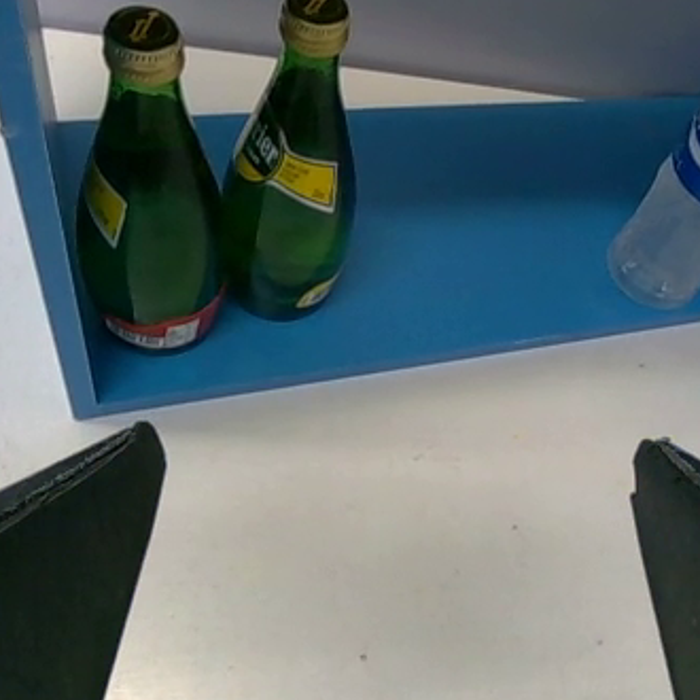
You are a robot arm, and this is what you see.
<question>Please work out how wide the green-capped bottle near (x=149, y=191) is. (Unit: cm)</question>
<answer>5.5 centimeters</answer>
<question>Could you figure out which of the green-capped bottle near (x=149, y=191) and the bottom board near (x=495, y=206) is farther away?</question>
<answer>the bottom board</answer>
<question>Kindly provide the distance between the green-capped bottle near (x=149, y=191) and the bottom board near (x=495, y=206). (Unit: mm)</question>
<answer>271 millimeters</answer>
